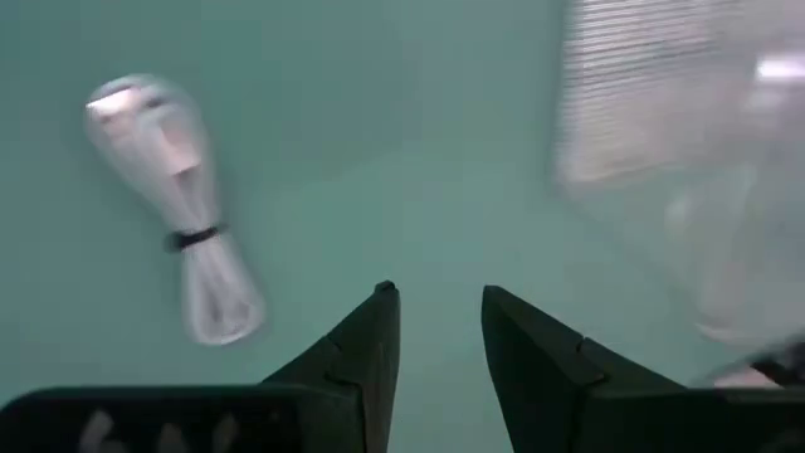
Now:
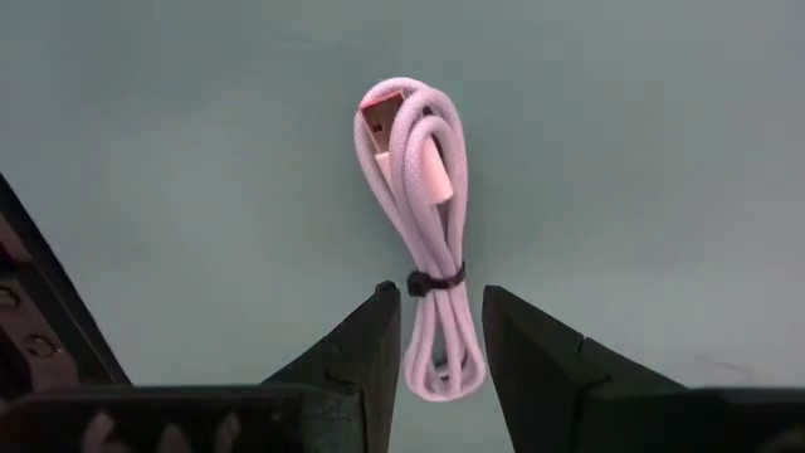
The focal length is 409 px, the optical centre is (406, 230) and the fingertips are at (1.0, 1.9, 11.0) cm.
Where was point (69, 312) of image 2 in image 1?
out of view
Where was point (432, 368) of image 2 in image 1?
[208, 316]
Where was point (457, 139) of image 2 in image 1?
[192, 115]
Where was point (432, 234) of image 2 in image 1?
[179, 200]
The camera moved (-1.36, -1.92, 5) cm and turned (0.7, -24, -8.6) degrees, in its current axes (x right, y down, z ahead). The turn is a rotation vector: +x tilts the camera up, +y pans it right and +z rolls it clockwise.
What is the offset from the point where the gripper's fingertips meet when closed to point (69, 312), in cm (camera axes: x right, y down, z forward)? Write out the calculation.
Same point in image 1: out of view, so can't triangulate
Depth ~ 14.9 cm
Right of the camera = (x - centre x) * depth / focal length = (69 - 406) * 14.9 / 409 = -12.3 cm
Down from the camera = (y - centre y) * depth / focal length = (312 - 230) * 14.9 / 409 = 3.0 cm
Offset = (right, down, depth) - fingertips = (-12.3, 3.0, 14.9) - (1.0, 1.9, 11.0) = (-13.3, 1.1, 3.9) cm
Between the fingers? no
